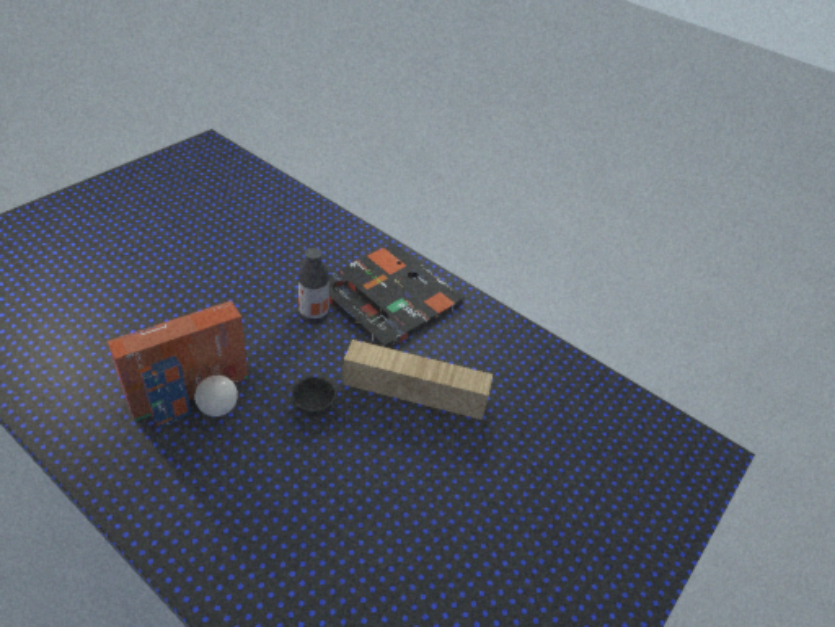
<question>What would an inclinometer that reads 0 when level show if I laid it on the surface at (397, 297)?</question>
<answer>0°</answer>
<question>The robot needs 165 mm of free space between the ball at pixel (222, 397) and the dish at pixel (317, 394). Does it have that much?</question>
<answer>No</answer>
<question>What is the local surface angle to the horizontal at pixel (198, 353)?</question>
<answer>90°</answer>
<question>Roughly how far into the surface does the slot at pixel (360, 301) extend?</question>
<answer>15 mm</answer>
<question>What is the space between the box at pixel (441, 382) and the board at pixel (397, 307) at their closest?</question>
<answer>50 mm</answer>
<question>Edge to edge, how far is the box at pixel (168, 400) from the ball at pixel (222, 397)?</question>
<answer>10 mm</answer>
